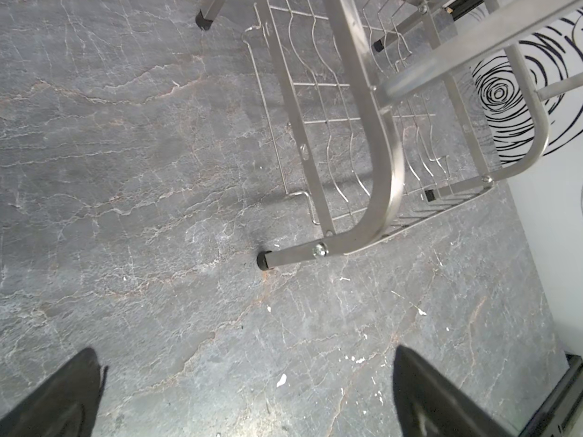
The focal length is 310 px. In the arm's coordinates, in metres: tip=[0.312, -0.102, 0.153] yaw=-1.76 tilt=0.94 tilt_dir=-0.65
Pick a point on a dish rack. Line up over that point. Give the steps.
Dish rack: pixel (368, 134)
Spot straight below the gripper: (132, 329)
Error right in the picture: about 0.081 m
Error up in the picture: about 0.096 m
Picture right, in the arm's axes = (cos(yaw), sin(yaw)) = (cos(-1.76), sin(-1.76)) = (-0.188, -0.982)
Picture up, in the arm's axes = (-sin(yaw), cos(yaw)) = (0.982, -0.188)
Move = error right * picture right + error up * picture up = 0.081 * (-0.188, -0.982) + 0.096 * (0.982, -0.188) = (0.079, -0.098) m
Goal = tip + move = (0.312, -0.102) + (0.079, -0.098) = (0.391, -0.200) m
Distance to move = sqrt(0.079^2 + (-0.098)^2) = 0.126 m
Lined up already (within 0.02 m)? 0.126 >= 0.02, so no
